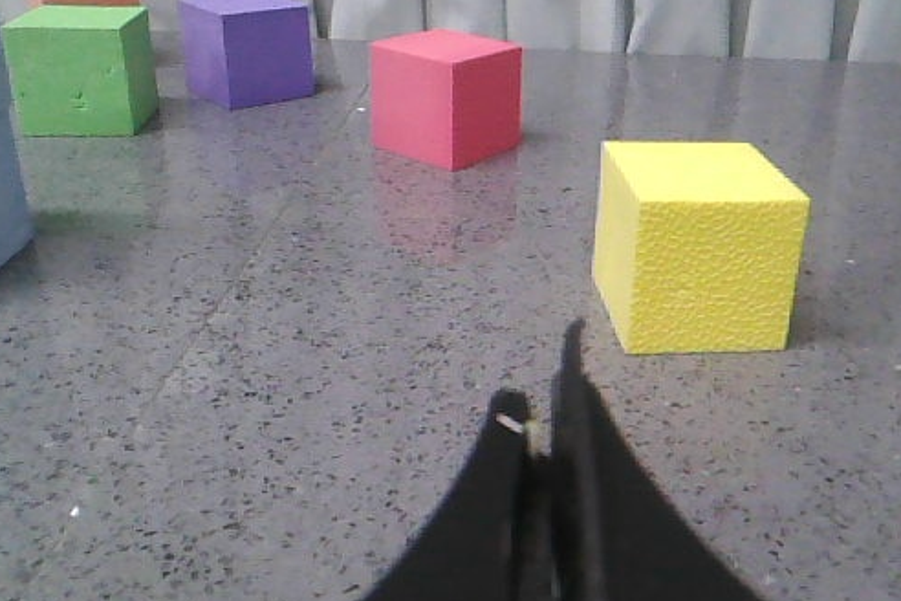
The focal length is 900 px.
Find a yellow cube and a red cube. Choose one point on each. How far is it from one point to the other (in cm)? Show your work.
Yellow cube: pixel (702, 222), depth ≈ 30.2 cm
Red cube: pixel (445, 88), depth ≈ 46.7 cm
Difference in the image plane ≈ 12.1 cm
Depth difference = 46.7 − 30.2 = 16.5 cm
Straight-line distance = √(difference in the image plane² + depth difference²) = √(12.1² + 16.5²) = 20.5 cm
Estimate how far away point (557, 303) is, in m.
0.353
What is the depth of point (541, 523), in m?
0.089
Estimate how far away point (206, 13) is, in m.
0.553
